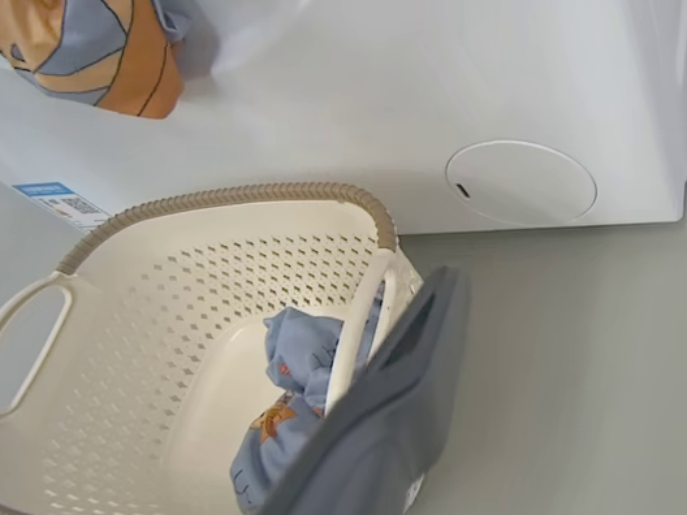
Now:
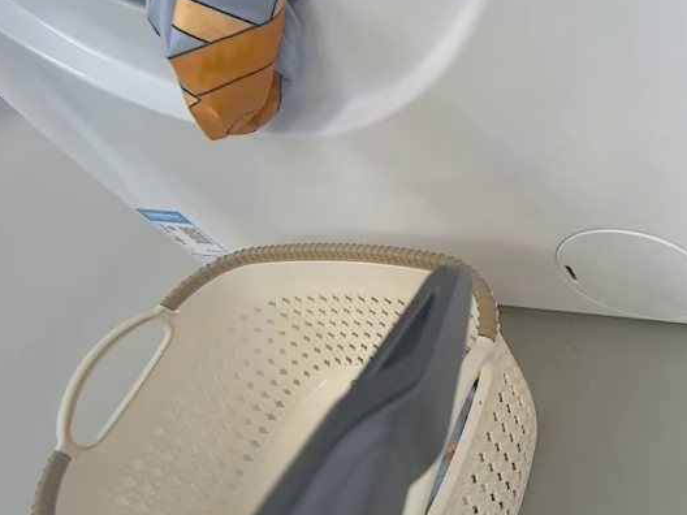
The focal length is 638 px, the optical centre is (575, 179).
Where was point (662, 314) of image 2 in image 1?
[552, 219]
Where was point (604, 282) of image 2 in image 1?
[496, 197]
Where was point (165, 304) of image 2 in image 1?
[61, 270]
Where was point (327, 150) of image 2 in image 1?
[208, 94]
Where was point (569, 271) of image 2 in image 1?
[461, 189]
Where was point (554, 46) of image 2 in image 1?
out of view
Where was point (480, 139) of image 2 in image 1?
[358, 66]
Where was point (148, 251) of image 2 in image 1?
[32, 235]
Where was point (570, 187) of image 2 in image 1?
[449, 104]
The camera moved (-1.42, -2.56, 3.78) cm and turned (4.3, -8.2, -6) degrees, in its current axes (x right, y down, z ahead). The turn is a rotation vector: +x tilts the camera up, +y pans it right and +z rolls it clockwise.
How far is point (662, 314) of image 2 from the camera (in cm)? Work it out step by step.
Same point in image 1: (552, 219)
Lens distortion: small
With the camera's turn undone = (552, 219) rotated by (-4.3, 8.2, 6) degrees = (637, 270)
Shift in y = 270 - 314 = -44 px
Pixels from centre = 270 - 179 = 91 px
Depth = (focal length × move down - pixels from centre × move ahead) / shift = (638 × (-2.56) - 91 × 3.78) / (-44) = (-1633.28 - 343.98) / (-44) = -1977.26 / (-44) = 44.9 cm
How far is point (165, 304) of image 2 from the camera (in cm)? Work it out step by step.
Same point in image 1: (61, 270)
Lens distortion: too large to triangulate
Estimated depth ≈ 45.6 cm
